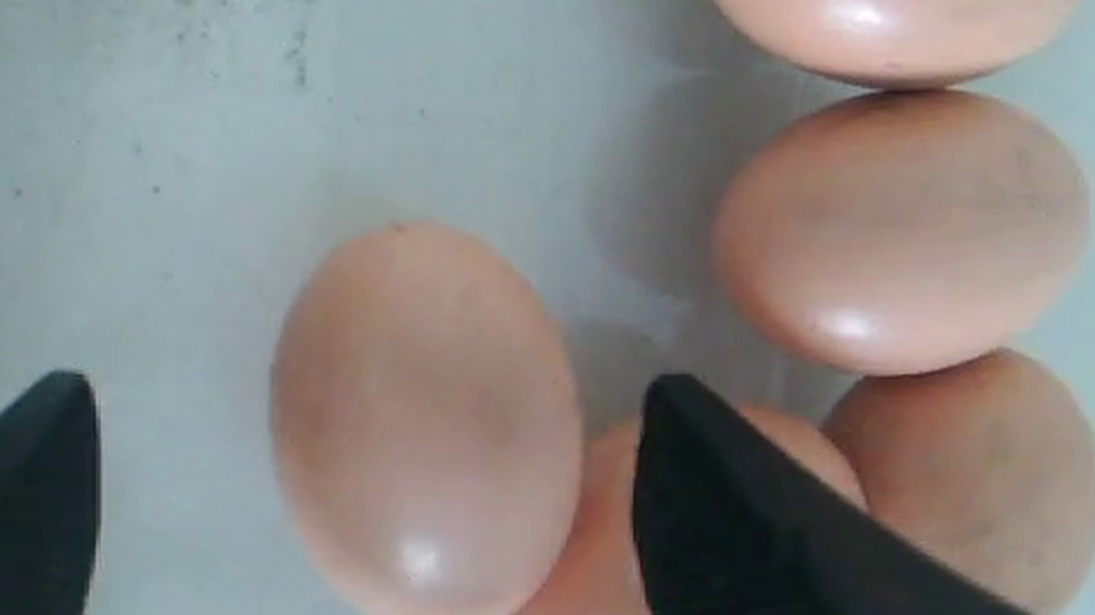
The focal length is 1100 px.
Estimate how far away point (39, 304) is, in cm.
15.9
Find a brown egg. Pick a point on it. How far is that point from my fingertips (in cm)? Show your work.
Where the fingertips would meet: pixel (383, 448), depth ≈ 12.0 cm
Brown egg: pixel (906, 230), depth ≈ 15.8 cm
Forward = object depth - fingertip depth = 15.8 - 12.0 = 3.8 cm
Right of the fingertips ≈ 7.4 cm
Down from the fingertips ≈ -2.1 cm
Distance = √(forward² + right² + down²) = √(3.8² + 7.4² + (-2.1)²) = 8.6 cm
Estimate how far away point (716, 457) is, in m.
0.097
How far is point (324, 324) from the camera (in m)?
0.148
